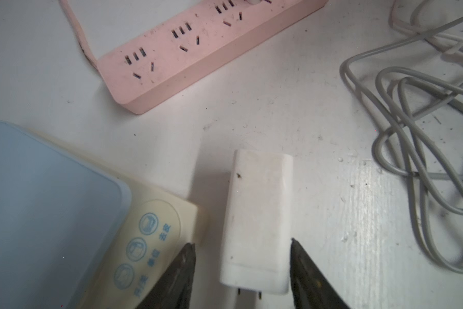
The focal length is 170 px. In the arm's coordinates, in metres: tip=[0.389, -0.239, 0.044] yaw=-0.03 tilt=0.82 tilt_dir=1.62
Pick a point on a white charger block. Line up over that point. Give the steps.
White charger block: pixel (258, 214)
Going straight down, the gripper lands at: (239, 249)
Gap right in the image ≈ 0.011 m
Gap up in the image ≈ 0.016 m
Image right, in the arm's axes = (cos(yaw), sin(yaw)) = (cos(-0.03), sin(-0.03)) = (1.000, -0.030)
Image up, in the arm's axes = (-sin(yaw), cos(yaw)) = (0.030, 1.000)
Move = gap right × image right + gap up × image up = 0.011 × (1.000, -0.030) + 0.016 × (0.030, 1.000) = (0.011, 0.016) m
Target = tip + move = (0.389, -0.239) + (0.011, 0.016) = (0.400, -0.223) m
Length of the move = √(0.011² + 0.016²) = 0.019 m
Lined up to begin with (within 0.02 m)? 0.019 < 0.02, so yes
